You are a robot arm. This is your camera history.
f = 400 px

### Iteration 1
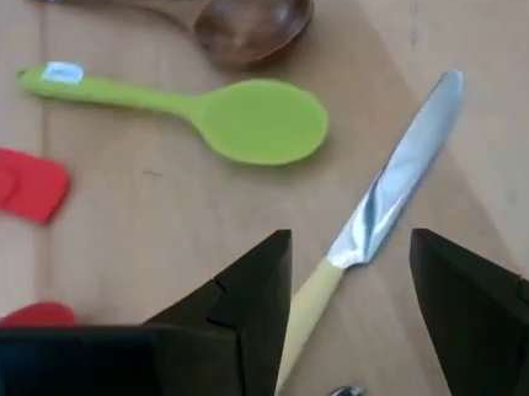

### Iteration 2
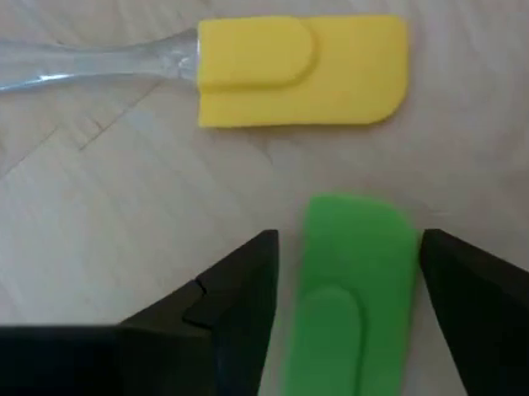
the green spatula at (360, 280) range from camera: 11.5 centimeters
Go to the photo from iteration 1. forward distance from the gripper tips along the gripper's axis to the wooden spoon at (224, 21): 13.5 centimeters
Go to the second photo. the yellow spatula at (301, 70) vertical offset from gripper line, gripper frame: 4.4 centimeters up
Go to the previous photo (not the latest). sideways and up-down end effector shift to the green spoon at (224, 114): 5.1 centimeters left / 1.8 centimeters up
